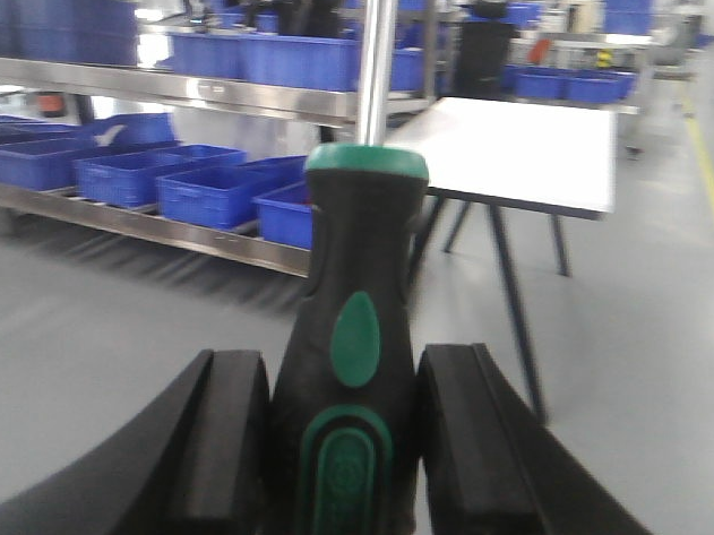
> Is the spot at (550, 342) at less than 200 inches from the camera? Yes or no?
yes
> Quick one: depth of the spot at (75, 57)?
approximately 2382 millimetres
